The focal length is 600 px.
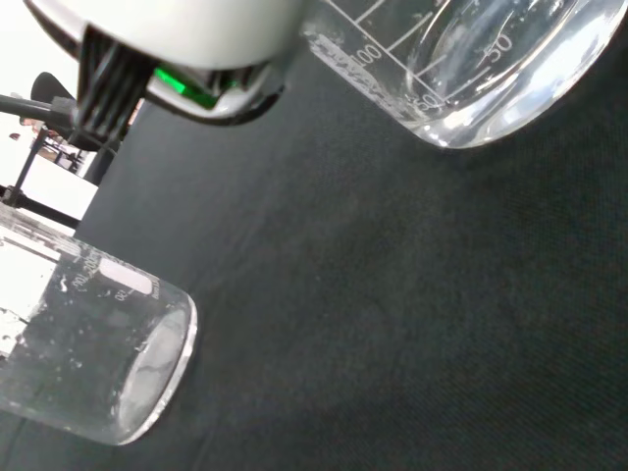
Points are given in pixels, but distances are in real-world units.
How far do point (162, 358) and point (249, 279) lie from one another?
0.04 metres

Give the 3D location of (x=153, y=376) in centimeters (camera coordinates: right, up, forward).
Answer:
(-5.7, -4.9, 21.0)

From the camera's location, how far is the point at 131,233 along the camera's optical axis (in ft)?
1.38

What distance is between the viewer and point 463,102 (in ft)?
0.43

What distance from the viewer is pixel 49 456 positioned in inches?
11.72

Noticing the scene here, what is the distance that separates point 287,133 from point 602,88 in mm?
158

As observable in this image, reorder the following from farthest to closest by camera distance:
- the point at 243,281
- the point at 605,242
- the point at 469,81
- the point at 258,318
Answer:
the point at 243,281 > the point at 258,318 > the point at 469,81 > the point at 605,242

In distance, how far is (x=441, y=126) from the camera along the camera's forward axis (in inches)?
5.55

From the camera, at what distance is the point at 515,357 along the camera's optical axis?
10.5cm

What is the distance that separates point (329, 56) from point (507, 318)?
2.68 inches

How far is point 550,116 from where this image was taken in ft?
0.42

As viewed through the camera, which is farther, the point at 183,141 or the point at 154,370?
the point at 183,141

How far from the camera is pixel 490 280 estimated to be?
11.9 cm

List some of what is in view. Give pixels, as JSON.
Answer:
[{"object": "free beaker", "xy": [89, 344]}]

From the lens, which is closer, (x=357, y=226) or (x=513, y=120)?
(x=513, y=120)

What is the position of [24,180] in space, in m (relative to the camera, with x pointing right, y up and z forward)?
(-0.410, 0.079, 0.848)

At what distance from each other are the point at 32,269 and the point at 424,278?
0.425 feet

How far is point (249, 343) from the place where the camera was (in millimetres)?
187
